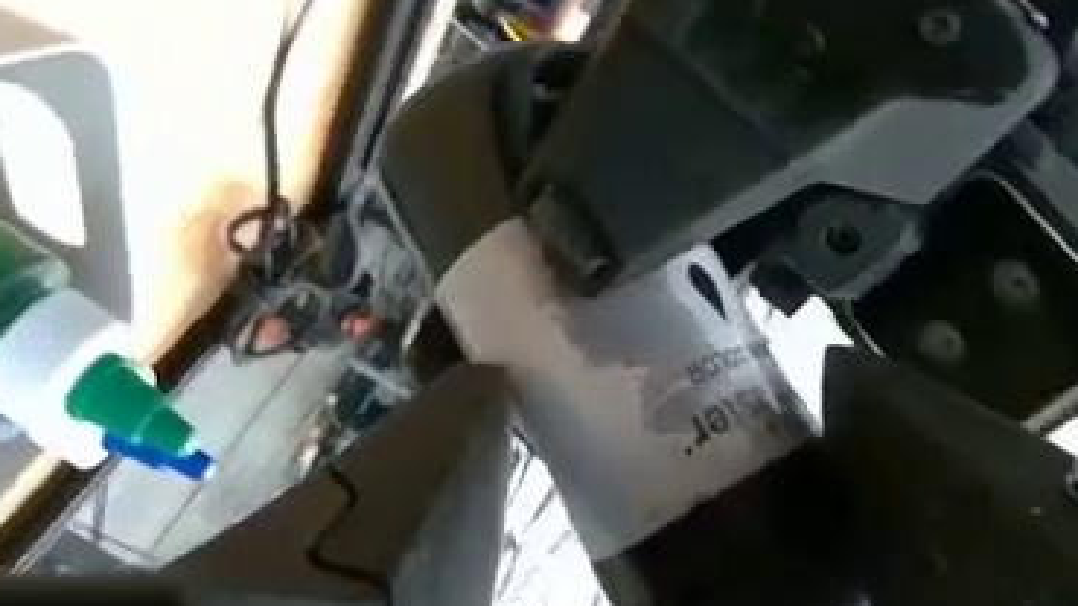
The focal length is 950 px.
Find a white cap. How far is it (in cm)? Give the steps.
Pixel: (65, 333)
Edges: (26, 431), (112, 317)
Size in the image = sqrt((112 - 26)^2 + (431 - 317)^2) = 143 px
Actual size: about 2.7 cm
Depth = focal length * actual size / size in the image = 950 * 2.7 / 143 = 17.9 cm
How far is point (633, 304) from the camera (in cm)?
10.7
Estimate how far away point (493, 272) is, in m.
0.108
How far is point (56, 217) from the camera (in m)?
0.207
